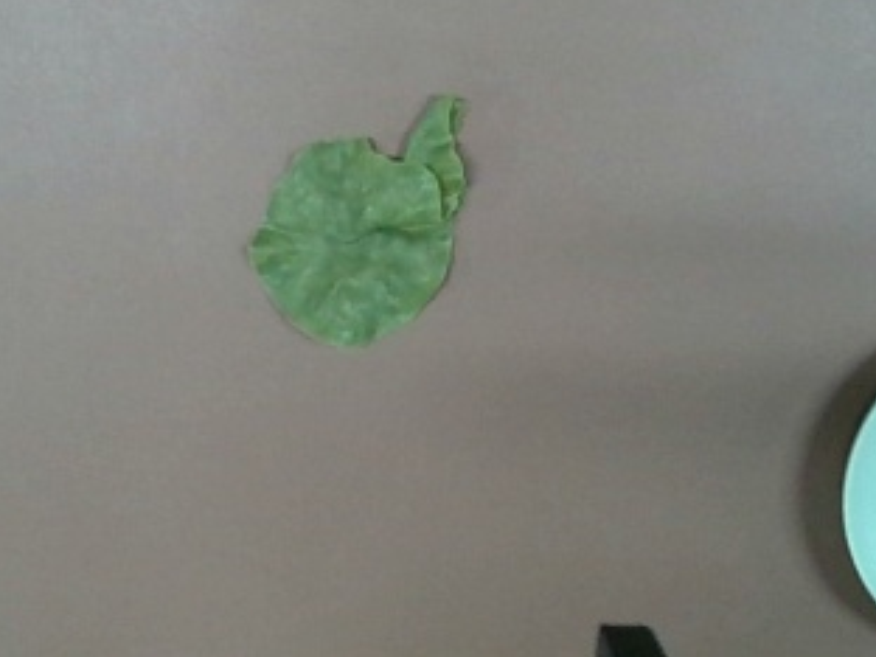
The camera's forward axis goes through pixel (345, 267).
1. in camera coordinates (x right, y down, z forward), what is the position of the lettuce? use cm.
(0.7, -1.8, 60.1)
